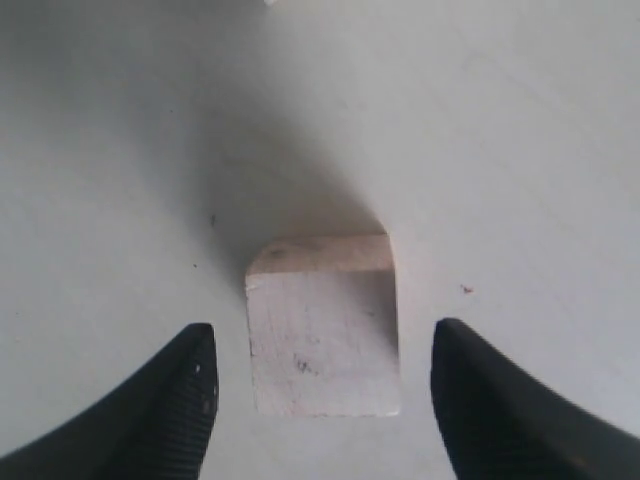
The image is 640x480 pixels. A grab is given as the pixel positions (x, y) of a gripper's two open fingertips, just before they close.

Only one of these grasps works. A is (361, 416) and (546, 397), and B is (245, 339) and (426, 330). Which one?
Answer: B

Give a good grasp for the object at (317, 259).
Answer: [[236, 304], [429, 304]]

